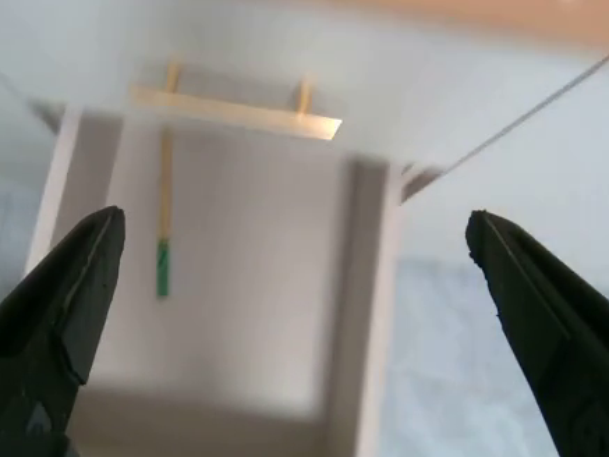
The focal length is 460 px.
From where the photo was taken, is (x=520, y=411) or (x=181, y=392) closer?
(x=181, y=392)

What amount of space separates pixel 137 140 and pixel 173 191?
0.074 metres

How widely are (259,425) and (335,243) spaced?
23.4cm

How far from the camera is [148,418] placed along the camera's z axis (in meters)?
0.521

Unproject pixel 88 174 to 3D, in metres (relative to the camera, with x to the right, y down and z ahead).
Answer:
(-0.218, -0.054, 0.442)

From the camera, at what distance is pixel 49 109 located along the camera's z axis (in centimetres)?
42.6

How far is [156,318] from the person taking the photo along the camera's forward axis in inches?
20.65

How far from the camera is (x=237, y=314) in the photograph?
53.1cm

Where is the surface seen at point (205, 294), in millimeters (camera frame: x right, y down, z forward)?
(-117, 78, 530)

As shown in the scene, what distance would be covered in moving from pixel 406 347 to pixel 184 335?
0.550 meters

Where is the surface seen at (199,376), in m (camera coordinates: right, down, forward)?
(-0.124, 0.176, 0.529)

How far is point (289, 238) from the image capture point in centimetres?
55.0

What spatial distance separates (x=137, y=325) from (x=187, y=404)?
0.111m

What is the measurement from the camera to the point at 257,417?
53.2 centimetres

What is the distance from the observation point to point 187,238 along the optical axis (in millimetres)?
535

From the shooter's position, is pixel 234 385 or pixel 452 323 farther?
pixel 452 323

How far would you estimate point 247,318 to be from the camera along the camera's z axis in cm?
53.2

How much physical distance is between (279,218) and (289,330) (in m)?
0.135

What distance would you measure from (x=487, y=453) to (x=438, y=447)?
10.8cm

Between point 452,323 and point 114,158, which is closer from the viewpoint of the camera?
point 114,158

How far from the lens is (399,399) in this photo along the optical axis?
3.071 ft
